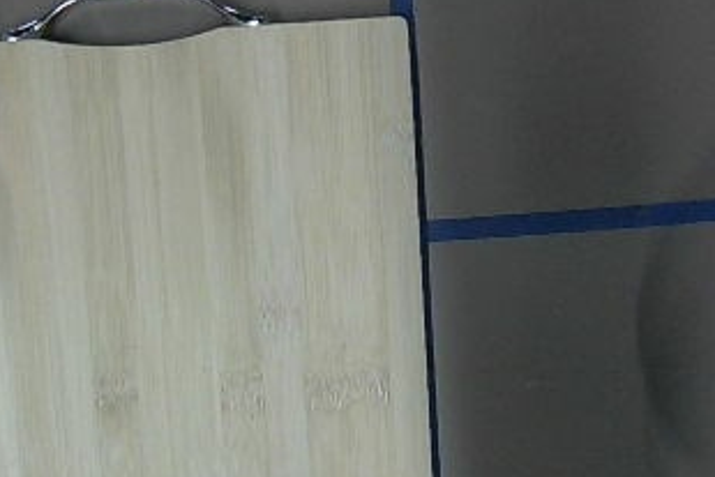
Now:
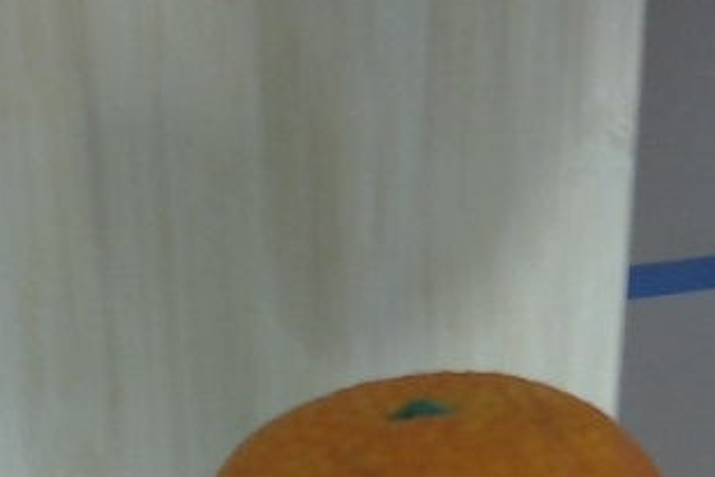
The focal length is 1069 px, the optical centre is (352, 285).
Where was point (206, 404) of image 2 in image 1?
[170, 274]
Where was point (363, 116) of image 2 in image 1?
[255, 119]
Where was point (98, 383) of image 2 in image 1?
[114, 257]
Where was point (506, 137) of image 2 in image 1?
[337, 133]
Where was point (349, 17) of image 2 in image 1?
[246, 67]
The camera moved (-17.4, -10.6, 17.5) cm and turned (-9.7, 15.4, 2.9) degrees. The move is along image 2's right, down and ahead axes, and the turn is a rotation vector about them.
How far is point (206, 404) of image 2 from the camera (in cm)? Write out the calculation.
Match in image 1: (170, 274)
Lens distortion: small
Corrected for the turn = (170, 274) rotated by (9.7, -15.4, -2.9) degrees = (-160, 99)
Parallax in x = -160 − 206 = -366 px
Pixels from centre = -160 − 352 = -512 px
Depth = (focal length × move right − pixels from centre × move ahead) / parallax = (1069 × (-17.4) − (-512) × 17.5) / (-366) = (-18600.6 − (-8960)) / (-366) = -9640.6 / (-366) = 26.3 cm
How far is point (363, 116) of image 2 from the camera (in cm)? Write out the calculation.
Match in image 1: (255, 119)
Lens distortion: small
Corrected for the turn = (255, 119) rotated by (9.7, -15.4, -2.9) degrees = (-76, -79)
Parallax in x = -76 − 363 = -439 px
Pixels from centre = -76 − 352 = -428 px
Depth = (focal length × move right − pixels from centre × move ahead) / parallax = (1069 × (-17.4) − (-428) × 17.5) / (-439) = (-18600.6 − (-7490)) / (-439) = -11110.6 / (-439) = 25.3 cm
